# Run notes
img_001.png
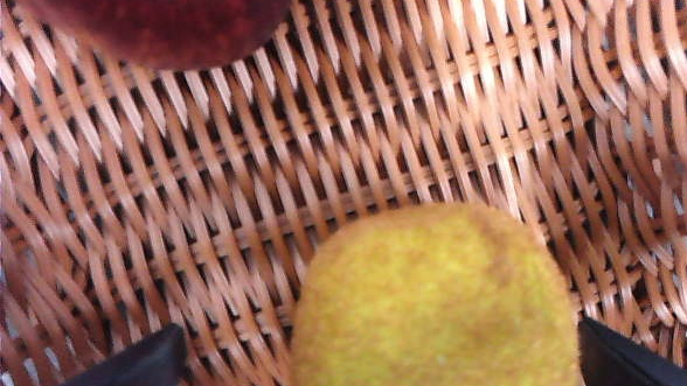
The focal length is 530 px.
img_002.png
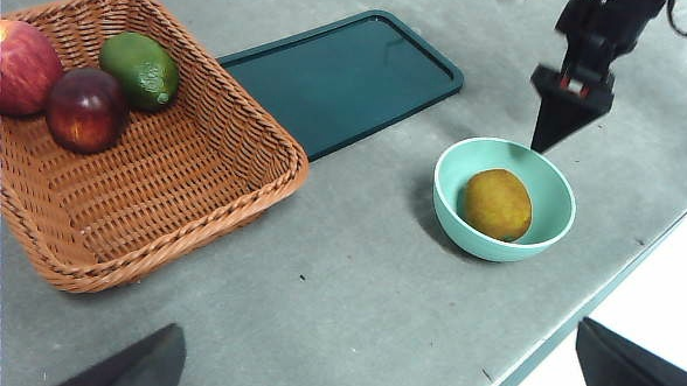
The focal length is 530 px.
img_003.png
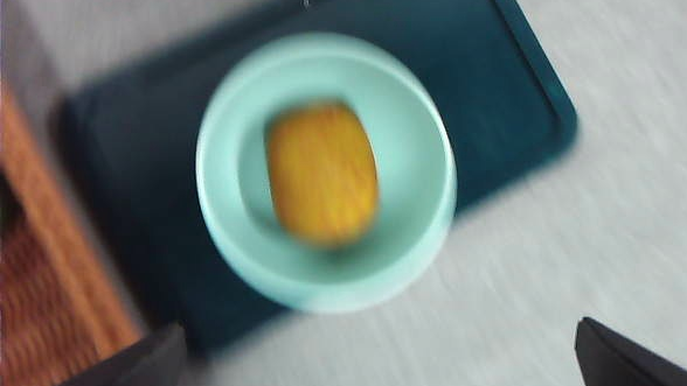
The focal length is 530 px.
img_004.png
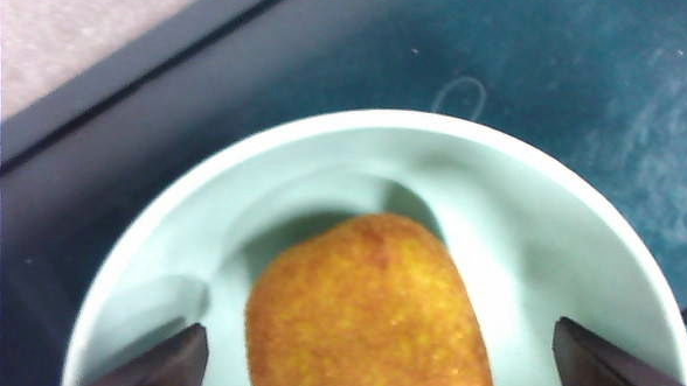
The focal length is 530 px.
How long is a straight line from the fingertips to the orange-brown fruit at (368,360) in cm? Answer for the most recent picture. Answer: 1.5 cm
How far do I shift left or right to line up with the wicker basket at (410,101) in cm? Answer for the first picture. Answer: 0.6 cm to the right
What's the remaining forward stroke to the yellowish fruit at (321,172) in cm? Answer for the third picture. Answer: 14.8 cm
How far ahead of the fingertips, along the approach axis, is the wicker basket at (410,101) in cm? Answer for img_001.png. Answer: 2.8 cm
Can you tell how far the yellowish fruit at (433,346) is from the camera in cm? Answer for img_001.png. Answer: 8.9 cm
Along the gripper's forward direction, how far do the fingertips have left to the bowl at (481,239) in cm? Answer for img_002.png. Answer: 28.0 cm
